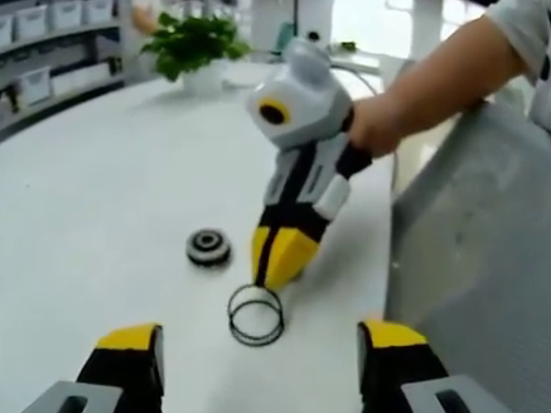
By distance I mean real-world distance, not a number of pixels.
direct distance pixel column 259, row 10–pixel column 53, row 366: 520cm
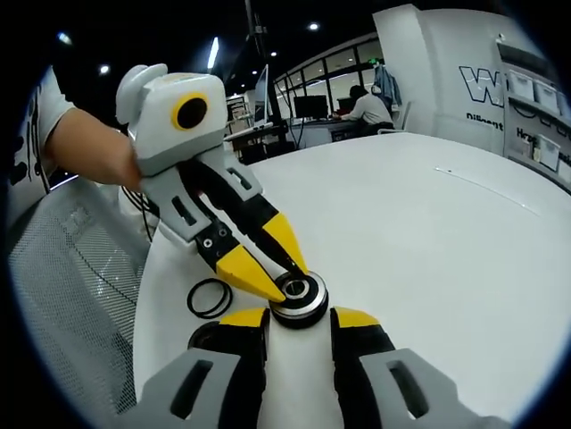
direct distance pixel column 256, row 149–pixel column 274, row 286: 359cm
